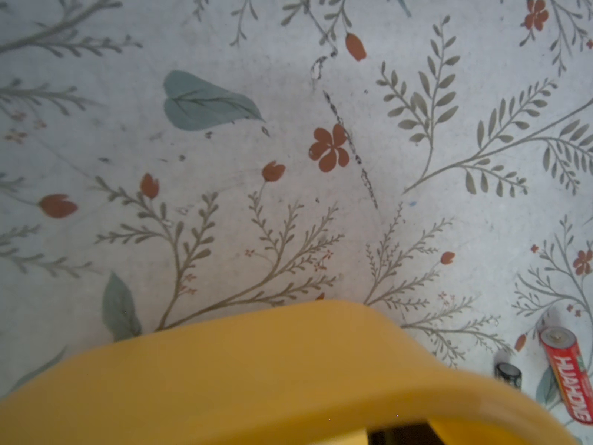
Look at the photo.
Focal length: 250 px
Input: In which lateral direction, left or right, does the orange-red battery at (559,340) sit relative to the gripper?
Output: right
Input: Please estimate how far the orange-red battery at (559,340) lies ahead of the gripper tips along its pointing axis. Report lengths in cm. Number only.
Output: 2.2
